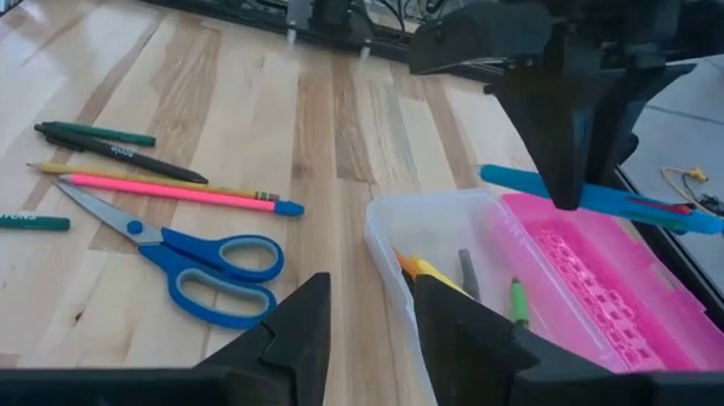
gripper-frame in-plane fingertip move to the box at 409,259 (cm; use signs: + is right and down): [4.7, 8.5]
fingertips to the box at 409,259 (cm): 21.2
